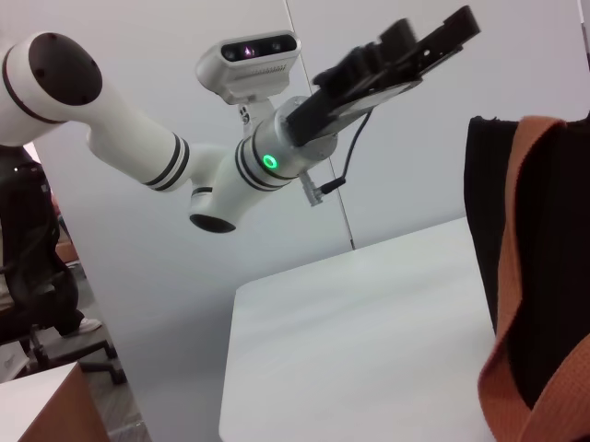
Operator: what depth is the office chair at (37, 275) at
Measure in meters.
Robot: 2.252m
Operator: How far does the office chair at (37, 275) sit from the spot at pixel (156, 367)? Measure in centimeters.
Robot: 157.2cm
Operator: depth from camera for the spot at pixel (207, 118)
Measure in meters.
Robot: 0.838m
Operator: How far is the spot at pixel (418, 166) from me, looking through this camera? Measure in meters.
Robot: 0.882m
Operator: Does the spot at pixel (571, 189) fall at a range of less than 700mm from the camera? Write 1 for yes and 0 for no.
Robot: 1
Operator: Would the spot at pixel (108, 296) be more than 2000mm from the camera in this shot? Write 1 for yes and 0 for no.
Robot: 0
